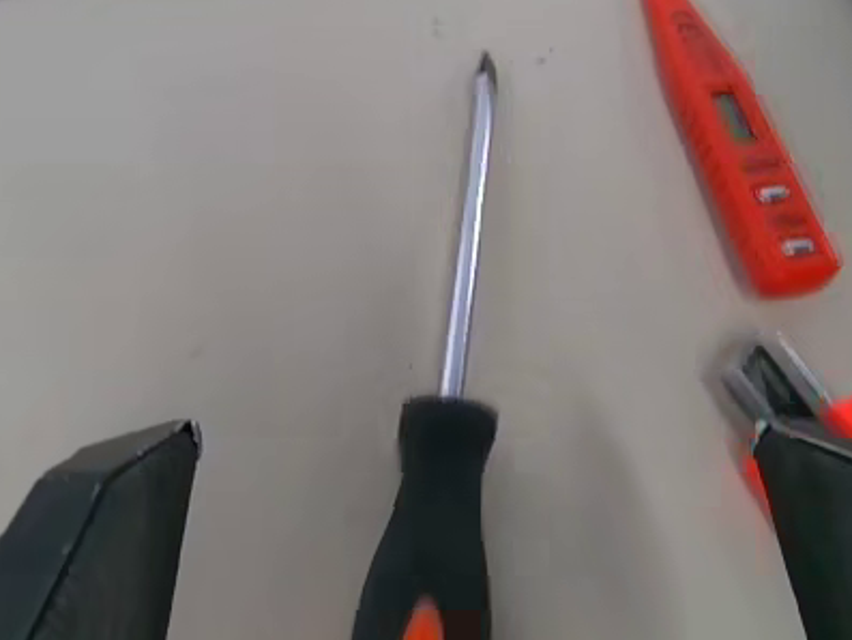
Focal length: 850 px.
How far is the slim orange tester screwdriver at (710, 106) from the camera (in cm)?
21.0
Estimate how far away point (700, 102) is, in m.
0.205
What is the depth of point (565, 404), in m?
0.176
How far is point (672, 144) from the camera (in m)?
0.207
